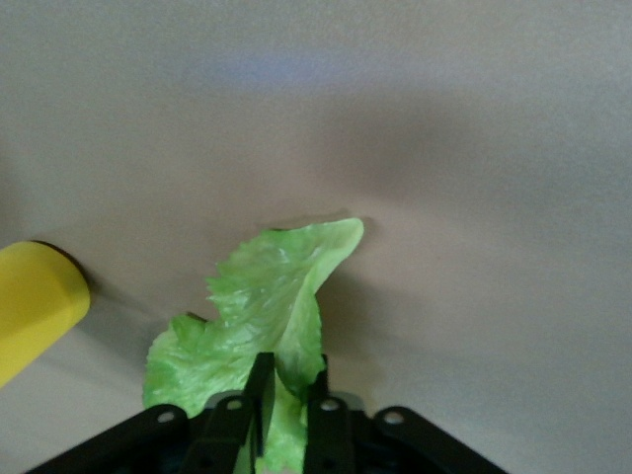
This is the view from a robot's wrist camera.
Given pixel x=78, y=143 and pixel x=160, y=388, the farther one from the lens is pixel x=160, y=388.
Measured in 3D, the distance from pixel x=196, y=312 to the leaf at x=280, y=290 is 0.056 metres.
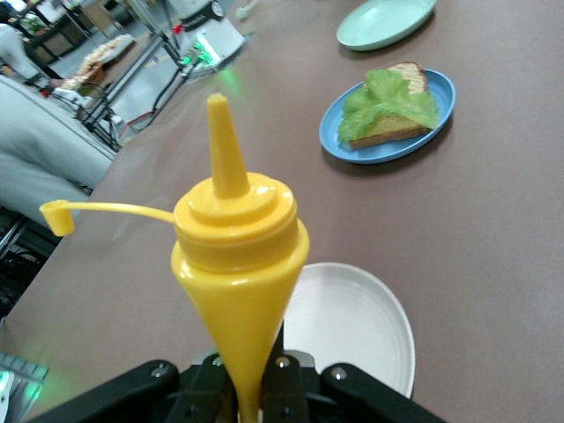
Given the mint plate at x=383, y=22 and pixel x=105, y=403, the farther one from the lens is the mint plate at x=383, y=22.
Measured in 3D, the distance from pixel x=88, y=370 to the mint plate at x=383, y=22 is 0.795 metres.
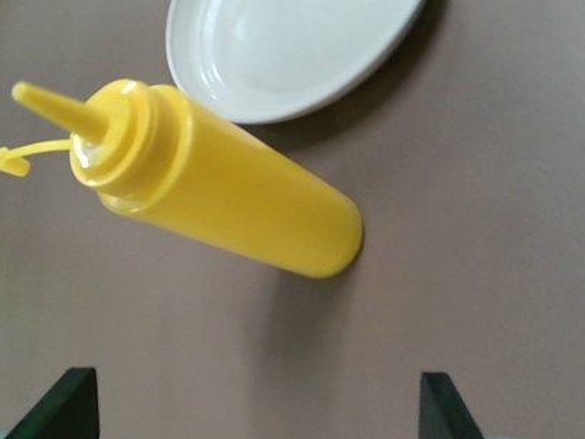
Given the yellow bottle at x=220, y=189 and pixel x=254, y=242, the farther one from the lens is pixel x=254, y=242.
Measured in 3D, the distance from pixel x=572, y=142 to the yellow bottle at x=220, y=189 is 0.160 metres.
